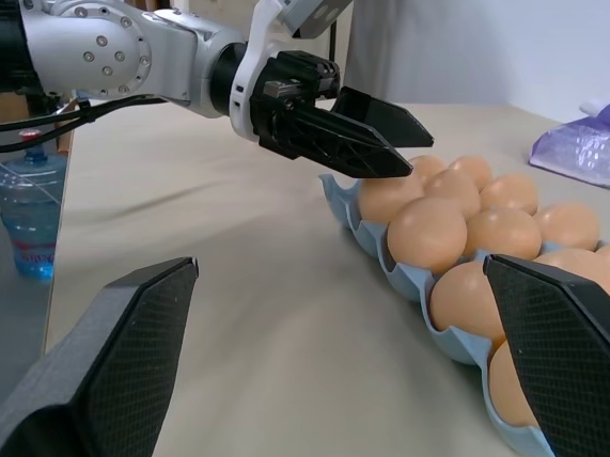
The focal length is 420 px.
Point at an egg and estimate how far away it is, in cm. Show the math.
Location: (426, 233)
Edges: (391, 221), (463, 243)
Apparent size = sqrt((463 - 391)**2 + (243 - 221)**2) = 75 px
Real size ~ 4.0 cm
Depth = focal length * real size / apparent size = 420 * 4.0 / 75 = 22.4 cm
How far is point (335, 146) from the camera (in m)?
0.238
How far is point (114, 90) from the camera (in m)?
0.241
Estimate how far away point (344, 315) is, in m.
0.227
